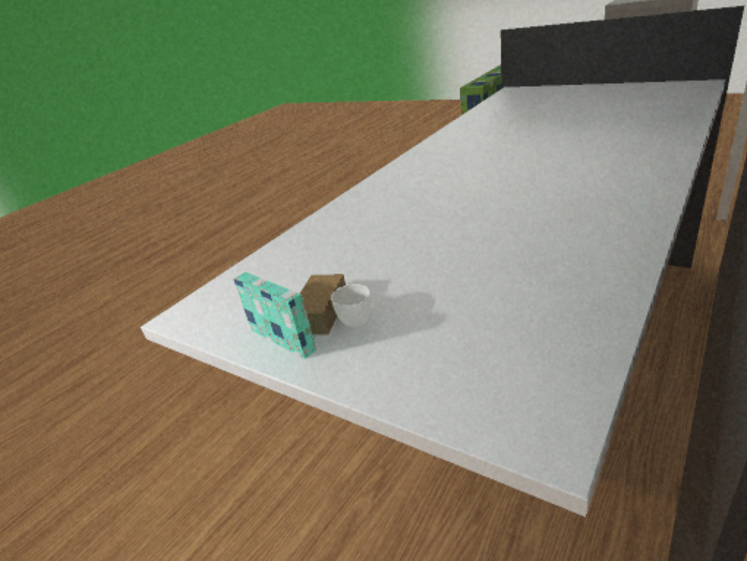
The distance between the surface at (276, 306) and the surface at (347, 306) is 110 mm.
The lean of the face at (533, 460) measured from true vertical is 90°.
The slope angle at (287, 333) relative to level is 90°.
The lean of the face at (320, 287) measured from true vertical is 90°.
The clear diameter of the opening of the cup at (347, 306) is 61 mm.
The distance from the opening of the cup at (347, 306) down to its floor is 48 mm.
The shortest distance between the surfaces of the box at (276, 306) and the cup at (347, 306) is 58 mm.
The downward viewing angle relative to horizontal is 30°.
